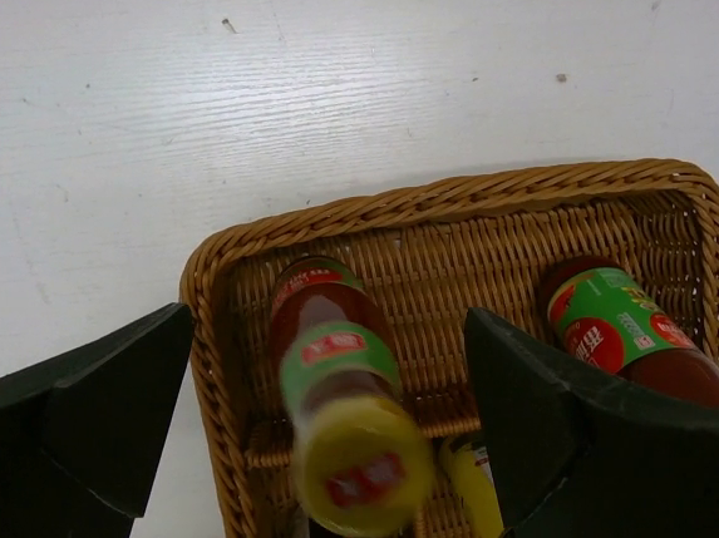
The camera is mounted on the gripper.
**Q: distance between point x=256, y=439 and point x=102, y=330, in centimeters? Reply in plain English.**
A straight line from point x=256, y=439 to point x=102, y=330 would be 11.9 centimeters long.

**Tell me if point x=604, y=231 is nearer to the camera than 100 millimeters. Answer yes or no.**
No

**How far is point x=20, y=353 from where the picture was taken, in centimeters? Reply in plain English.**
The range from the camera to point x=20, y=353 is 29.4 centimeters.

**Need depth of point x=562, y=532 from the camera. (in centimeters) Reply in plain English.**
From where the picture was taken, point x=562, y=532 is about 8.5 centimeters away.

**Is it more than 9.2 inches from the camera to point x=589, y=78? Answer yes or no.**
Yes

